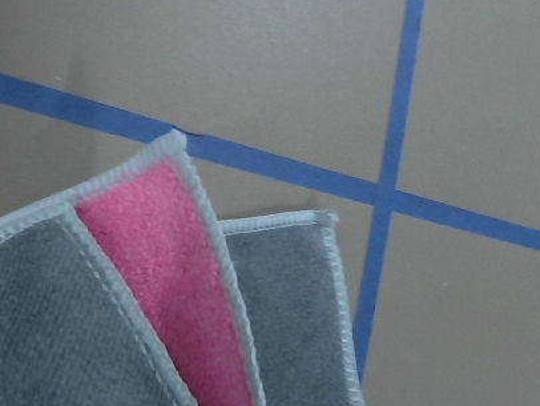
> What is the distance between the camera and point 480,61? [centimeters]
31.1 centimeters
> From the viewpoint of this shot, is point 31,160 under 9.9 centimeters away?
no
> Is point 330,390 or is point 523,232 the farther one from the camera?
point 523,232
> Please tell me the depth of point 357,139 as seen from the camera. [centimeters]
27.6 centimeters
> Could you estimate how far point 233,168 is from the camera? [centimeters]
24.7 centimeters
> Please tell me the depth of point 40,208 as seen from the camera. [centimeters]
20.5 centimeters
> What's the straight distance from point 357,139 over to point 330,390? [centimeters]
10.7 centimeters
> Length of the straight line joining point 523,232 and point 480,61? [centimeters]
8.7 centimeters
